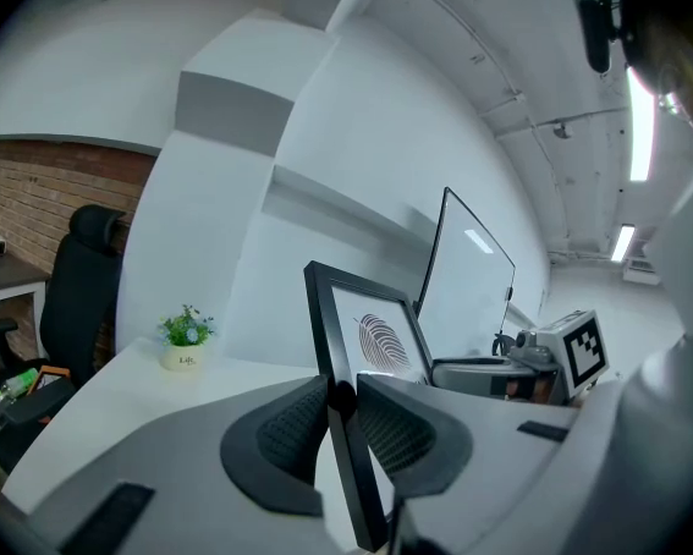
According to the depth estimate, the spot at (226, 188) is 518 millimeters from the camera.
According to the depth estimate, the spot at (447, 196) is 817 millimeters from the camera.
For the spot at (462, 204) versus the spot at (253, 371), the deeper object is the spot at (462, 204).
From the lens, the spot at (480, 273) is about 1025 millimeters away.
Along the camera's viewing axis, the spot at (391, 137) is 840 millimeters out.
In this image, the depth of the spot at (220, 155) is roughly 495 millimeters.
